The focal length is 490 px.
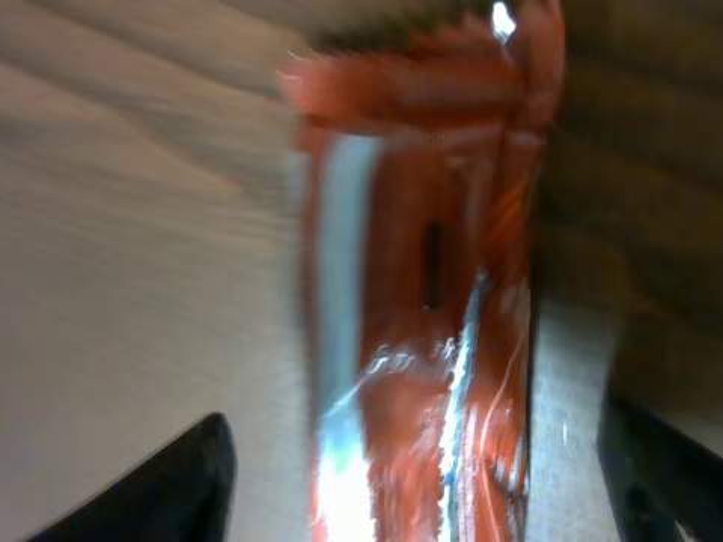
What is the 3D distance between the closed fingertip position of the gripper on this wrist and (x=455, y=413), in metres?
0.012

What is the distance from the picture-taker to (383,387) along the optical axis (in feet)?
0.325

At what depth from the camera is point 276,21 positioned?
97 millimetres

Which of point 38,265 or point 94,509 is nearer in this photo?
point 94,509

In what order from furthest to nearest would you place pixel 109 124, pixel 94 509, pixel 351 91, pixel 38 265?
1. pixel 38 265
2. pixel 109 124
3. pixel 351 91
4. pixel 94 509

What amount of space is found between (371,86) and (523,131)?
28 mm

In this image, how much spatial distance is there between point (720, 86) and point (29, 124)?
15.1 cm

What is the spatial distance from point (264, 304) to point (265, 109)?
44mm

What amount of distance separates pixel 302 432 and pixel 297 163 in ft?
0.221

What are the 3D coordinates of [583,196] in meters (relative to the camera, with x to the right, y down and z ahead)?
(0.040, -0.014, 0.085)

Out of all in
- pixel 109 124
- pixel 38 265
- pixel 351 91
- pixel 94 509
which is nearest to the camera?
pixel 94 509

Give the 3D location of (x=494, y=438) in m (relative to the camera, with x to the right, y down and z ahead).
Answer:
(0.027, 0.034, 0.096)

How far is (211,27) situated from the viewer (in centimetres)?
10.3

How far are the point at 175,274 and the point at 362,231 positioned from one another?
58mm

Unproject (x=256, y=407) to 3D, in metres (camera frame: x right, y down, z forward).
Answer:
(-0.027, 0.035, 0.129)

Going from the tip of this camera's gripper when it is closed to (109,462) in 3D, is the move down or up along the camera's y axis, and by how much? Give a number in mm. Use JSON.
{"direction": "down", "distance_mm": 25}

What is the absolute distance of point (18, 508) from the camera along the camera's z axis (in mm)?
183

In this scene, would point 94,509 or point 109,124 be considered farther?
point 109,124

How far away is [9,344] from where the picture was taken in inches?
6.19

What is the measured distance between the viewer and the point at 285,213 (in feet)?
0.358

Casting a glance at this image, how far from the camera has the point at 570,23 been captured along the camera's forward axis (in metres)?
0.079

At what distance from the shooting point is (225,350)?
5.00 inches

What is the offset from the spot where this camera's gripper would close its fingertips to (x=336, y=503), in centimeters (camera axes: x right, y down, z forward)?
(-1.3, 1.7, 1.5)

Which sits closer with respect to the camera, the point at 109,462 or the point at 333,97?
the point at 333,97

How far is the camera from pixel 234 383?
129 millimetres

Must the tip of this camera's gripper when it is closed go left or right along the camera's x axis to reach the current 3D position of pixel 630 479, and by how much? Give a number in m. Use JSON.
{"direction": "right", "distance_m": 0.037}

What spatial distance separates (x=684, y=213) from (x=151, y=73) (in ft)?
0.368
